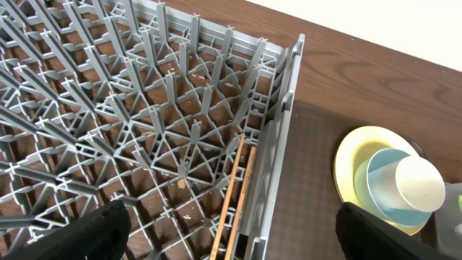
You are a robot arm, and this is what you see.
Where along the depth axis is the light blue bowl at (385, 159), counting from the camera (cm)? Number only.
Answer: 37
Need the left-right offset of the small white cup at (418, 183) wrt the fingertips. I need it in cm. Number only. Positive means right.
Answer: 25
By how much, and which way, is the light blue bowl at (385, 159) off to the side of the gripper (cm)? Number only. Use signs: + is right.
Answer: 24
Would the small white cup at (418, 183) remain out ahead of the end effector after it moves 30 cm forward? Write 1 for yes and 0 for no.
Answer: 0
